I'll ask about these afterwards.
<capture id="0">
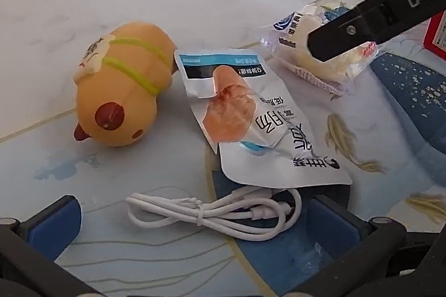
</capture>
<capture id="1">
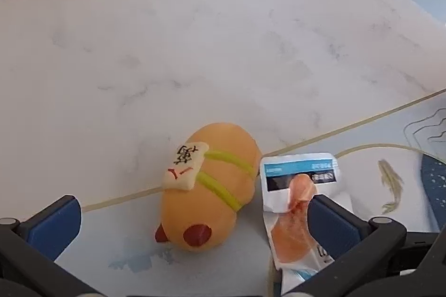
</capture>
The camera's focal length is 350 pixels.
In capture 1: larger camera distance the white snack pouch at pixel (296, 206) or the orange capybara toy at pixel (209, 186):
the white snack pouch
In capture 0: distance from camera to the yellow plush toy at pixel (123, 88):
17 centimeters
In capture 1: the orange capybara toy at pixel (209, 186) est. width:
5 centimeters
